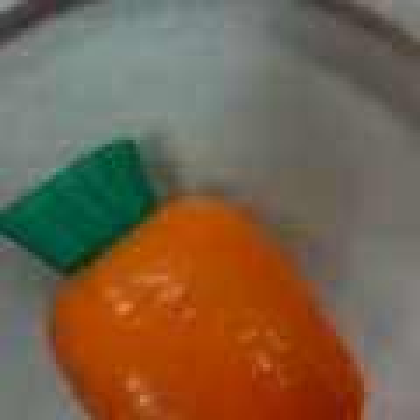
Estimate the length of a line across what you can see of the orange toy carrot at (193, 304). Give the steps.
Actual size: about 3.0 cm
Opposite edges: (72, 381), (273, 255)
Apparent size = sqrt((273 - 72)^2 + (381 - 255)^2) = 237 px
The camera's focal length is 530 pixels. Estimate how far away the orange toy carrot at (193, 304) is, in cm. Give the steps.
Depth = focal length * actual size / apparent size = 530 * 3.0 / 237 = 6.7 cm
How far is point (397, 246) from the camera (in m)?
0.090
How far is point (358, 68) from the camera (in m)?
0.080
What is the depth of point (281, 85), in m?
0.081
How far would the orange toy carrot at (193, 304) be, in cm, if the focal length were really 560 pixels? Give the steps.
Depth = focal length * actual size / apparent size = 560 * 3.0 / 237 = 7.1 cm
